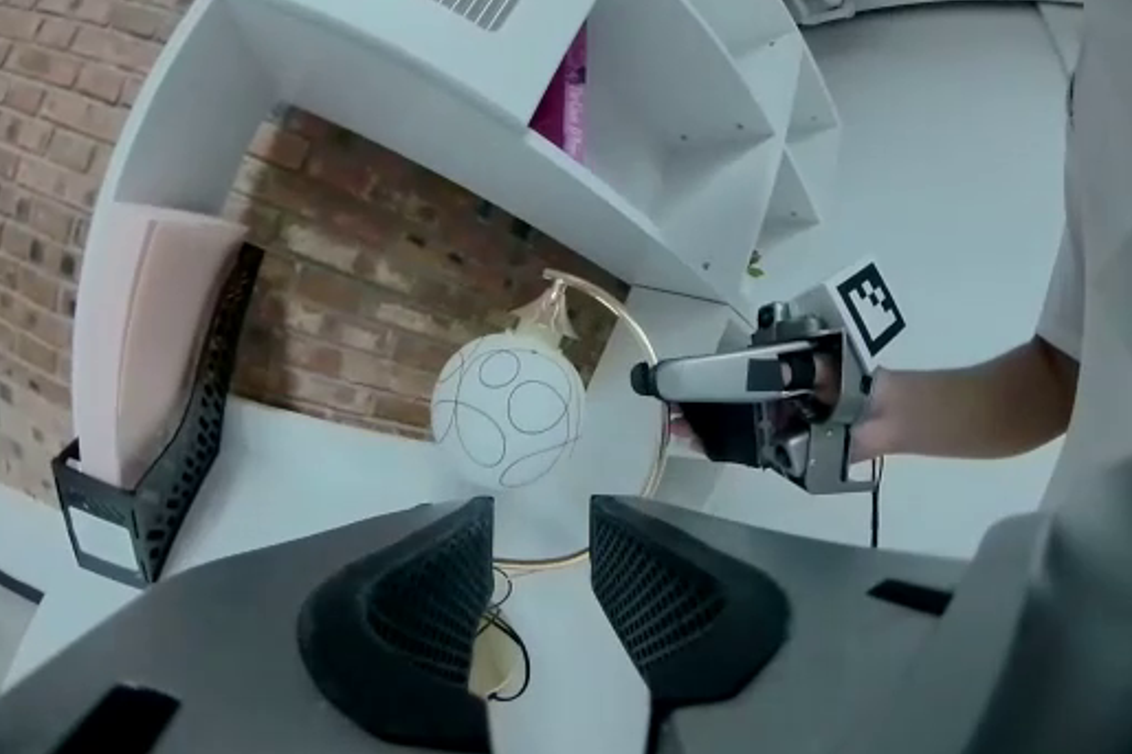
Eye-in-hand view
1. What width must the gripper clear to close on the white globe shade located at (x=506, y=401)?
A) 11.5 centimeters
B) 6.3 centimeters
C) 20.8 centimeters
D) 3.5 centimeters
A
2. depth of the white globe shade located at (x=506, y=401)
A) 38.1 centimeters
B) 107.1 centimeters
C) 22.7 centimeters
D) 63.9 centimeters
C
